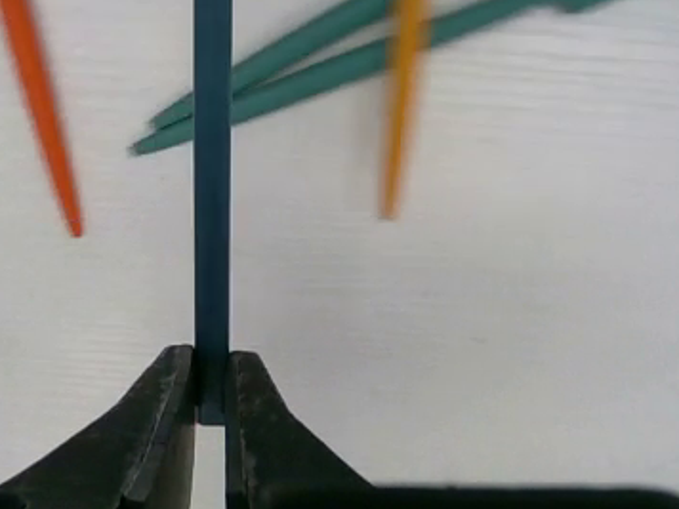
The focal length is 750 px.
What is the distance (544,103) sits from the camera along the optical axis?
26.3 centimetres

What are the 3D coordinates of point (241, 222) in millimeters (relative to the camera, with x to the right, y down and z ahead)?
(-33, -11, 247)

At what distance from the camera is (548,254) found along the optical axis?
0.277 meters

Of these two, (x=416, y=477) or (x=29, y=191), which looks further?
(x=416, y=477)

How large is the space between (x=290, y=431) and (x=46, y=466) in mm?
32

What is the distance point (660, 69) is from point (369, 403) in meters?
0.152

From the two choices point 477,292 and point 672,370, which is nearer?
point 477,292

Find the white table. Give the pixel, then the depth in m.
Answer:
(630,307), 0.289 m

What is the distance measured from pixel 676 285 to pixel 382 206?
118 millimetres

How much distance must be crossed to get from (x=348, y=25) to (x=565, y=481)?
19.2cm

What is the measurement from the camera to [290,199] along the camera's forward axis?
0.249 meters

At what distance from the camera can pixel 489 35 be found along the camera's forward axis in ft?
0.831

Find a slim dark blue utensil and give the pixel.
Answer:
[210, 98]

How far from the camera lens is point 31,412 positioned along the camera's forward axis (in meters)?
0.244

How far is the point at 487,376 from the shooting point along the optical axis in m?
0.282

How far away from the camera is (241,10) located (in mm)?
232

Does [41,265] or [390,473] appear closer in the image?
[41,265]

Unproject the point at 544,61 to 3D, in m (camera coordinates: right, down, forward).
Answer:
(0.067, -0.064, 0.260)

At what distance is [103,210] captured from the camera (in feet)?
0.771
